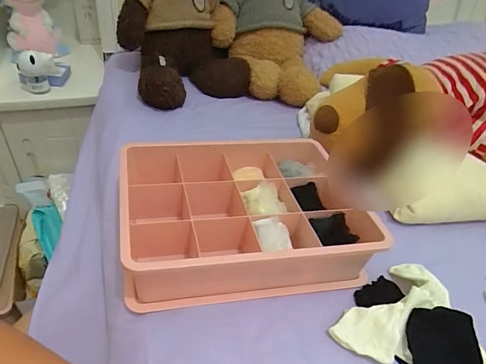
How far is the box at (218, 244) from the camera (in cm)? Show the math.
Endpoints: (119, 258), (387, 228)
True span ≈ 35.3 cm
Span in the image = √((387 − 119)² + (258 − 228)²) = 270 px
Focal length ≈ 350 px
Depth = focal length × true span / span in the image = 350 × 35.3 / 270 = 45.8 cm
